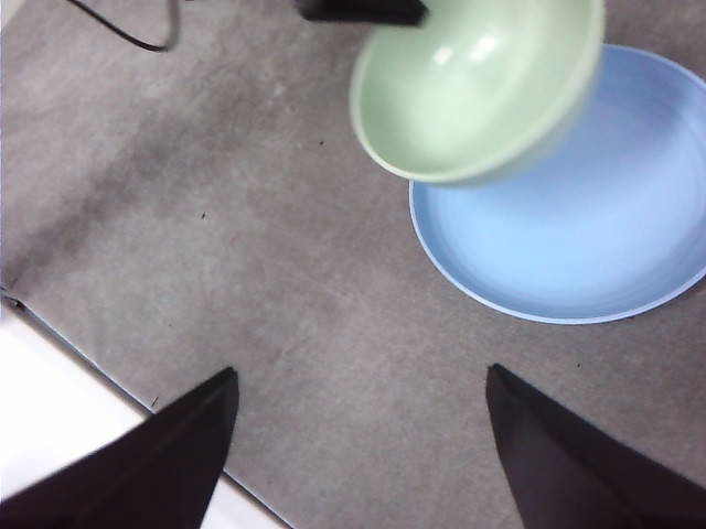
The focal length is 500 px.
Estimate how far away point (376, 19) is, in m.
0.29
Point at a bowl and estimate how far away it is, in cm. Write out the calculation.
Position in the image: (473, 87)
Opposite edges: (350, 92), (586, 92)
Span in pixels = 586 - 350 = 236 px
Real span ≈ 13.2 cm
Depth = focal length × real span / span in pixels = 500 × 13.2 / 236 = 28.0 cm
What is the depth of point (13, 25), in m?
0.66
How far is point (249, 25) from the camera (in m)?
0.51
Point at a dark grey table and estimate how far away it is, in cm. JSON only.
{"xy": [220, 243], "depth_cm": 41.9}
